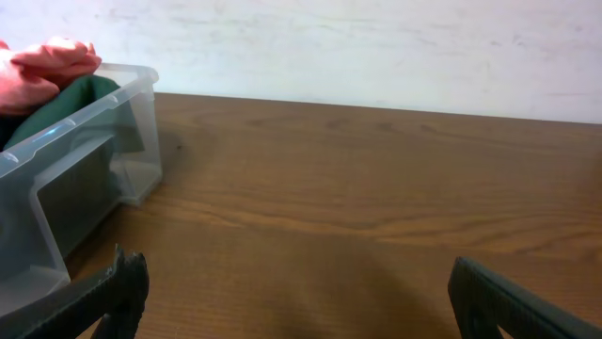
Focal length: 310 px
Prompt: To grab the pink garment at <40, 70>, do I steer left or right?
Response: left

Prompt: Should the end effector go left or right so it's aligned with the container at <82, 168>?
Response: left

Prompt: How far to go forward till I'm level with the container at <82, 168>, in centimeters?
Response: 17.7

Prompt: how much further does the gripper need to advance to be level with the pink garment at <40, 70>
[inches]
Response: 8.6

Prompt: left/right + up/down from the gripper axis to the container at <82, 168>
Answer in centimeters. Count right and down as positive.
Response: -19.7, 4.3

